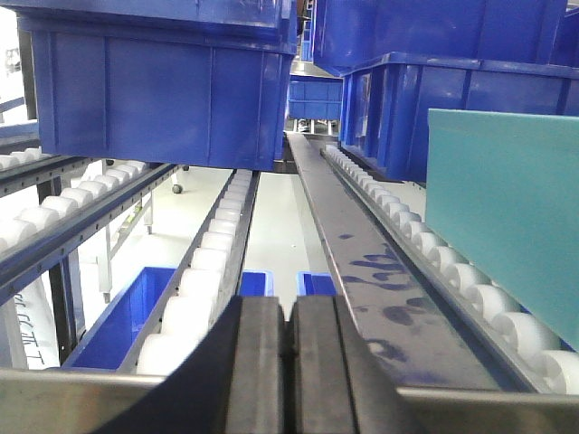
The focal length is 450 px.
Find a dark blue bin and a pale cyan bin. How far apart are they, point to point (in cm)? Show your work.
Dark blue bin: pixel (156, 80), depth: about 58.3 cm
Pale cyan bin: pixel (503, 184), depth: about 28.7 cm
Difference in the image plane: about 33.5 cm
Depth difference = 58.3 - 28.7 = 29.6 cm
Distance = sqrt(difference in the image plane^2 + depth difference^2) = sqrt(33.5^2 + 29.6^2) = 44.7 cm
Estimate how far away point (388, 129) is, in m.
0.62
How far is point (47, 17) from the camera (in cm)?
53.0
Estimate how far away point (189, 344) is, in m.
0.23
